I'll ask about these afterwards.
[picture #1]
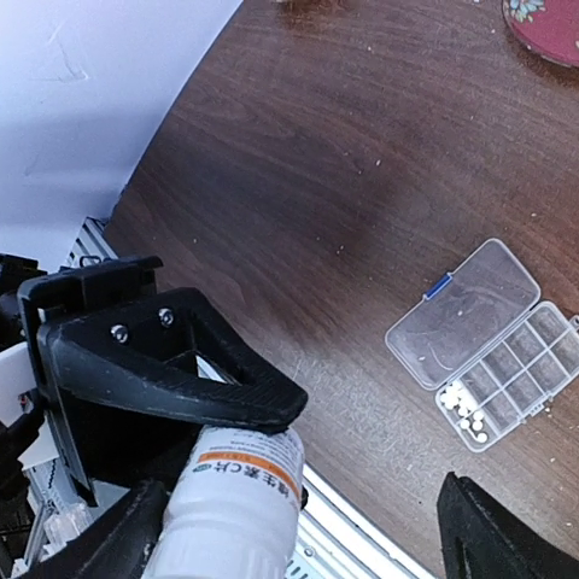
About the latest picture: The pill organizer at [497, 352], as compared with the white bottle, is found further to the right in the image.
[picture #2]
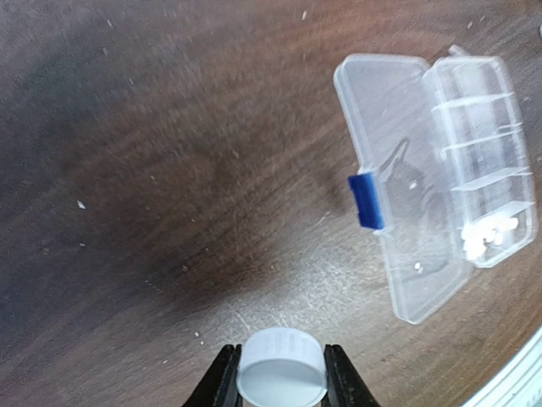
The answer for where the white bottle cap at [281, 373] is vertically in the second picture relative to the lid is down.
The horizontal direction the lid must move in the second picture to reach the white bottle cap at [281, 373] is left.
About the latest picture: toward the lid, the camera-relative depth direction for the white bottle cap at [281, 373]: farther
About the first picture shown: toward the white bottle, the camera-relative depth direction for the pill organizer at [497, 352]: closer
